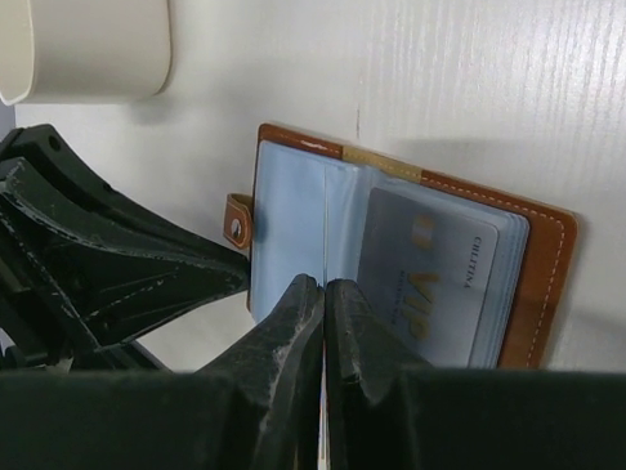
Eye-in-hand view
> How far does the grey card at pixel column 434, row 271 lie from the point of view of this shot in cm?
Around 18 centimetres.
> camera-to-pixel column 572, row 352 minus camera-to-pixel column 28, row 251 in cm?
Around -5 centimetres.
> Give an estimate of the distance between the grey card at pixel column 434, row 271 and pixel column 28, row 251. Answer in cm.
Around 16 centimetres.
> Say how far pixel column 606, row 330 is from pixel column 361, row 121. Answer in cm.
Around 12 centimetres.
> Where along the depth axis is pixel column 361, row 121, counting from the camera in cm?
Around 21 centimetres.
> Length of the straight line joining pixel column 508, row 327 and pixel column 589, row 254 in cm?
Around 3 centimetres.
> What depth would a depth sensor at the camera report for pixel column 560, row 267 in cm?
Around 15 centimetres.
